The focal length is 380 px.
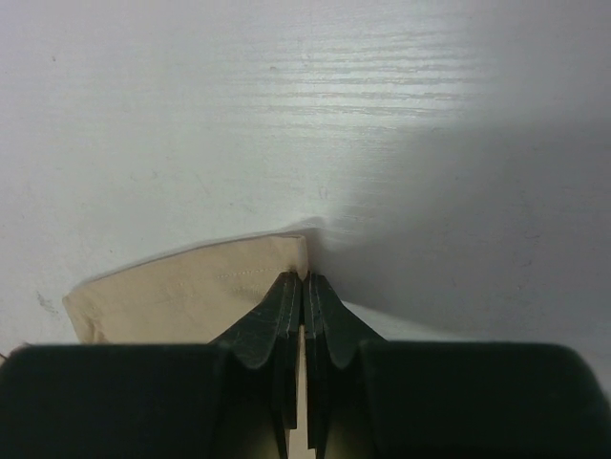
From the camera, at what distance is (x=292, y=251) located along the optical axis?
5.81 inches

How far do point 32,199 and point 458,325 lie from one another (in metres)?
0.23

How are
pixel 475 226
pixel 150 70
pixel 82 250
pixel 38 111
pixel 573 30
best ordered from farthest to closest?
1. pixel 82 250
2. pixel 38 111
3. pixel 150 70
4. pixel 475 226
5. pixel 573 30

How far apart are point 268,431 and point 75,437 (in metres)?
0.04

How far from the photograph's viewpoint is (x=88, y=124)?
172 millimetres

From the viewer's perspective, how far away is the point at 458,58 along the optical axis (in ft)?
0.34

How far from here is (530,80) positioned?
0.10m

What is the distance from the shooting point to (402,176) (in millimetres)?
122

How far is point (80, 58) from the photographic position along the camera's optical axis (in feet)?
0.52

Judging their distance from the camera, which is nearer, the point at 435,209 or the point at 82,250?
the point at 435,209

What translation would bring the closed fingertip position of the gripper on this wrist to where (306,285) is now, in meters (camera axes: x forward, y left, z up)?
(-0.011, -0.004, -0.002)

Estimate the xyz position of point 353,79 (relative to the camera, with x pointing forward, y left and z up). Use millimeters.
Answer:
(117, -16, 46)

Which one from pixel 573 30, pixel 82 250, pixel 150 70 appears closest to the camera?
pixel 573 30

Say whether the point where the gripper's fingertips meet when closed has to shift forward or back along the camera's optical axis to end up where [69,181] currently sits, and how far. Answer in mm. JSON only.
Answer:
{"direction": "forward", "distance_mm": 43}

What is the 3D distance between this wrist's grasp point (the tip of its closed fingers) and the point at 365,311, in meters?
0.03

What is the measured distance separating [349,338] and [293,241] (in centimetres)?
6.9

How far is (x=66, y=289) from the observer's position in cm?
23.1

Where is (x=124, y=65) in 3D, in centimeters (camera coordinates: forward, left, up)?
(15.1, 7.3, 6.6)

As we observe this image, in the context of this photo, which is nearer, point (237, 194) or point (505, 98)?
point (505, 98)

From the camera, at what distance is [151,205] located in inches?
6.85

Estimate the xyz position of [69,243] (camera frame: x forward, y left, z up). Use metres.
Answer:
(0.212, 0.133, -0.009)

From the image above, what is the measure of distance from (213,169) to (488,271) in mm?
108

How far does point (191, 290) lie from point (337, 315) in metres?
0.11

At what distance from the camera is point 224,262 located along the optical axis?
165 mm

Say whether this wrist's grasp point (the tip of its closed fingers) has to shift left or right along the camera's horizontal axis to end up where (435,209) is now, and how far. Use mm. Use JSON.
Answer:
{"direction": "right", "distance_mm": 46}

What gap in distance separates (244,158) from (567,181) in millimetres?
105
